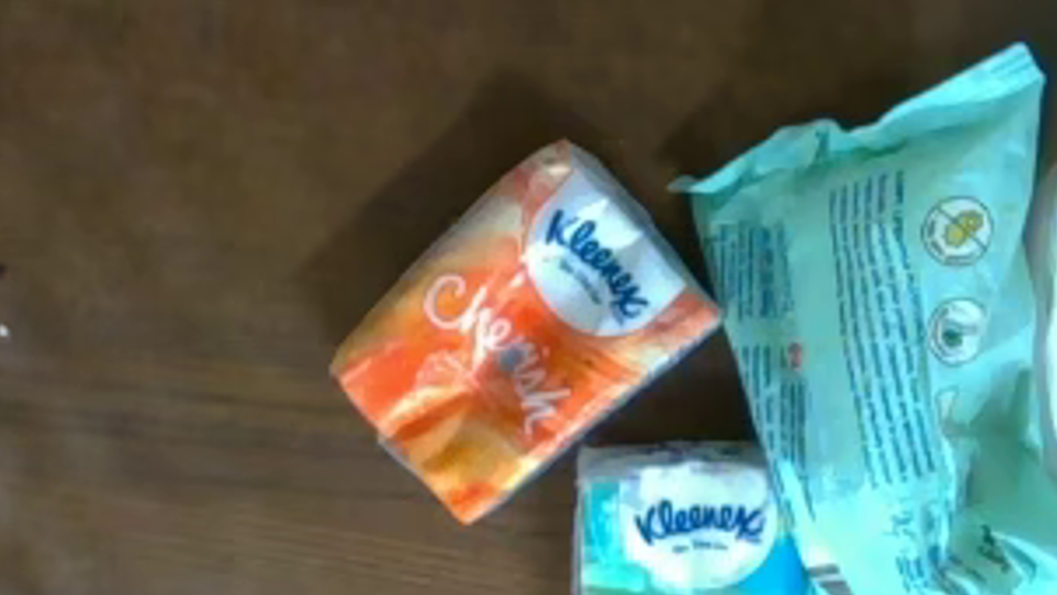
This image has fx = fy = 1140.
How long is the orange packet physically? A rough figure will do.
3 inches
More than 3 inches wide: is that true of the orange packet?
no
